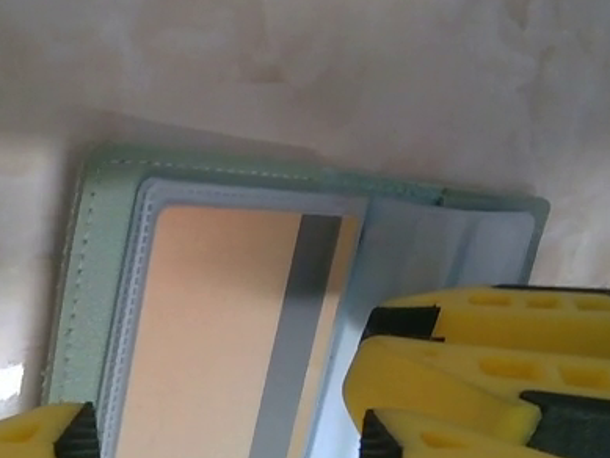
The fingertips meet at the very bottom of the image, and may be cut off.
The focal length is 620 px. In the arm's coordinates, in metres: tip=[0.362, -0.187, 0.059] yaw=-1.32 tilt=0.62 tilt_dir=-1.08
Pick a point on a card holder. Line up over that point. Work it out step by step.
Card holder: at (98, 254)
Spot straight below the gripper: (120, 330)
Gap right in the picture: about -0.003 m
Gap up in the picture: about 0.017 m
Picture right, in the arm's axes = (cos(yaw), sin(yaw)) = (cos(-1.32), sin(-1.32)) = (0.248, -0.969)
Picture up, in the arm's axes = (-sin(yaw), cos(yaw)) = (0.969, 0.248)
Move = gap right * picture right + gap up * picture up = -0.003 * (0.248, -0.969) + 0.017 * (0.969, 0.248) = (0.016, 0.007) m
New position = tip + move = (0.362, -0.187) + (0.016, 0.007) = (0.378, -0.180) m
Length of the move = sqrt(0.016^2 + 0.007^2) = 0.017 m
Lined up to begin with (within 0.02 m)? 0.017 < 0.02, so yes
